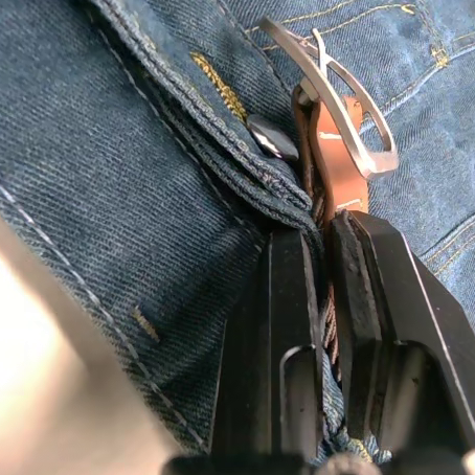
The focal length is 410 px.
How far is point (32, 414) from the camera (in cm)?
7.3
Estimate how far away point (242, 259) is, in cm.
9.6
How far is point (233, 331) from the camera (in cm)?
6.7
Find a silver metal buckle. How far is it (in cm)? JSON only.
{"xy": [367, 166], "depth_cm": 9.6}
